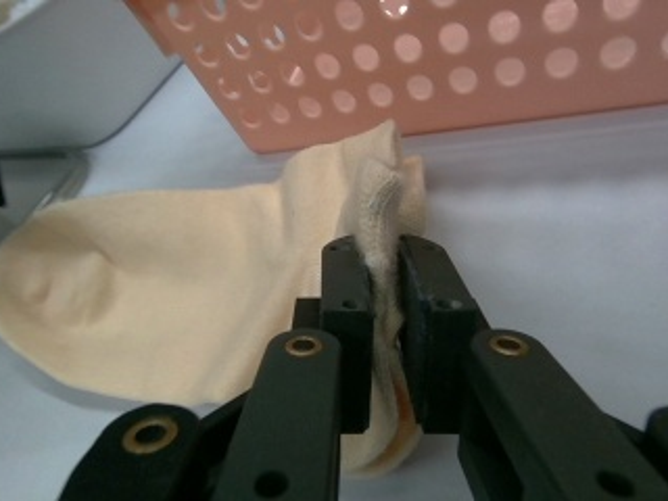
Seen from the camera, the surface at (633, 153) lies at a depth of 13.3 centimetres.
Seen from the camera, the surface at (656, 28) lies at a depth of 12.1 centimetres.
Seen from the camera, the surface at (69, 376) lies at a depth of 15.4 centimetres.
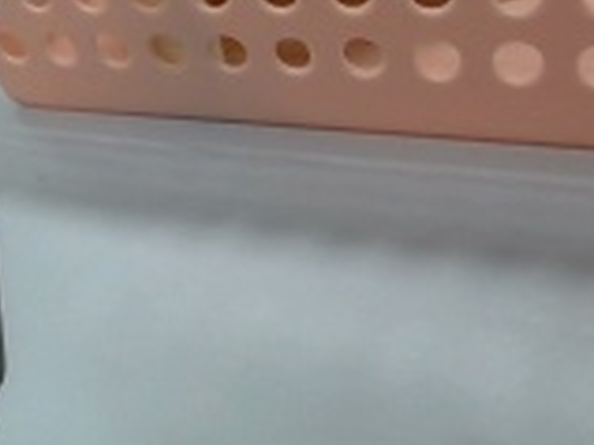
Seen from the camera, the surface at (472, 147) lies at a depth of 17.0 centimetres.
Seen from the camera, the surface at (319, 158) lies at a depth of 17.7 centimetres.
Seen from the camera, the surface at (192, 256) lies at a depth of 16.5 centimetres.
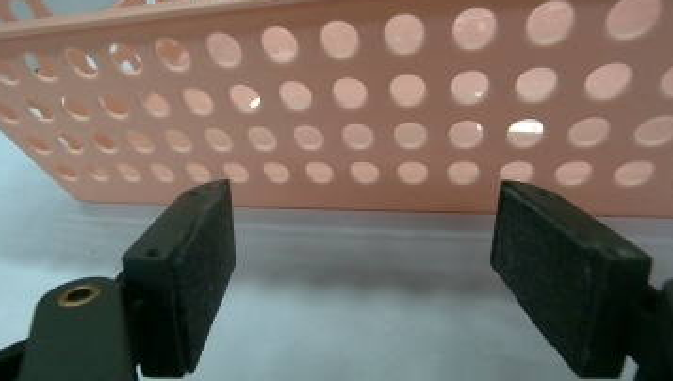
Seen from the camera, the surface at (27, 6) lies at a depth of 16.6 centimetres.
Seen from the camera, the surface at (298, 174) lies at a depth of 13.6 centimetres.
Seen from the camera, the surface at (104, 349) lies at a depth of 5.5 centimetres.
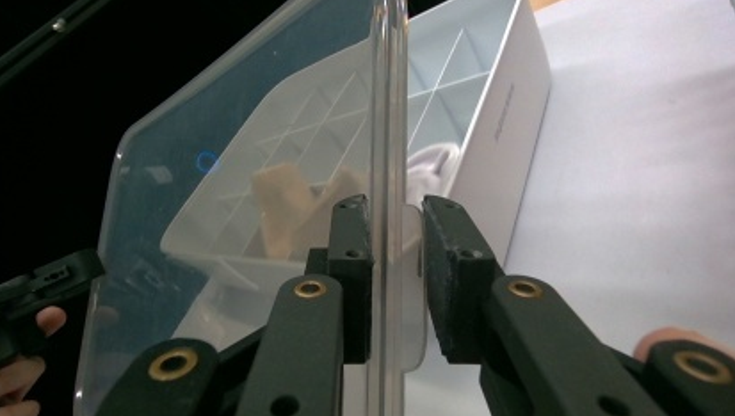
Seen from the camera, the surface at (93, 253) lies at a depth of 29.9 centimetres.
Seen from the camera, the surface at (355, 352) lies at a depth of 7.7 centimetres.
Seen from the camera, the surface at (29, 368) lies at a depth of 31.0 centimetres.
